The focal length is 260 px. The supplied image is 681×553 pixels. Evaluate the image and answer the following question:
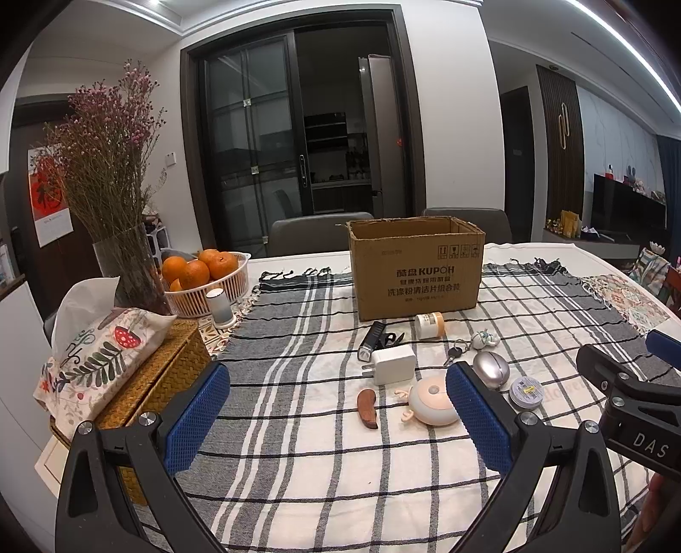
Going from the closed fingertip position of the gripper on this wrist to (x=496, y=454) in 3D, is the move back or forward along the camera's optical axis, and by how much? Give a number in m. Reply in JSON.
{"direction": "back", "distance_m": 0.071}

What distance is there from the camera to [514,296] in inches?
18.77

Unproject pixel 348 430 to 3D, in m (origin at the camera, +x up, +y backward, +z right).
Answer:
(-0.161, -0.268, 0.013)

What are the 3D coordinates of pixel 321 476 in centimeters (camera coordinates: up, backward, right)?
(-19.1, -21.7, -1.6)

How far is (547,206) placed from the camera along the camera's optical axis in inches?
81.86

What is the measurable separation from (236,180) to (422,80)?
1408 mm

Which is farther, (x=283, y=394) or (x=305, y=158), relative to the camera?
(x=305, y=158)

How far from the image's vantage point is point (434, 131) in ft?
4.293

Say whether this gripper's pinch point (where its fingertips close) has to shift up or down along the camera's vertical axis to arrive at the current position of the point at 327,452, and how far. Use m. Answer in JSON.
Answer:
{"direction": "down", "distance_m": 0.142}

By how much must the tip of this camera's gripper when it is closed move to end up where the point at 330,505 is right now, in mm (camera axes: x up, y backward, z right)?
(-170, -55, -6)

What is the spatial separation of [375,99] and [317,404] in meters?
1.856

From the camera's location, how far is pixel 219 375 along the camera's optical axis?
100mm

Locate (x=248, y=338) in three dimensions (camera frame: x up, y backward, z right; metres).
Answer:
(-0.089, -0.449, -0.161)

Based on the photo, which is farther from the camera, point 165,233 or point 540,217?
point 540,217

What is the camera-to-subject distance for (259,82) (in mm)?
1292

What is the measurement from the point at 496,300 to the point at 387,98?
1.638 m

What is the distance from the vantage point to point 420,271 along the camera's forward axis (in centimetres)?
41.6

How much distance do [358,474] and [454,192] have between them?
5.442 feet

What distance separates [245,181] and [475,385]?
185.9cm

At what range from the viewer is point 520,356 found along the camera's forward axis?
1.060 feet

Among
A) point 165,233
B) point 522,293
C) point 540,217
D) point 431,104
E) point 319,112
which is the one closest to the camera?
point 522,293

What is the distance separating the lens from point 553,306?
41.3cm

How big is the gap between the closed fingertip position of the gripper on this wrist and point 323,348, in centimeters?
28.5

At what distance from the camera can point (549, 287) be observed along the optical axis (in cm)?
48.6

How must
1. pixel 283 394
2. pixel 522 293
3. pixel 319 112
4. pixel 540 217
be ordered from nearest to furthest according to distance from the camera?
pixel 283 394 → pixel 522 293 → pixel 540 217 → pixel 319 112

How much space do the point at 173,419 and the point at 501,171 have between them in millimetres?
1925

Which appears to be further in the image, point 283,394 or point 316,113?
point 316,113
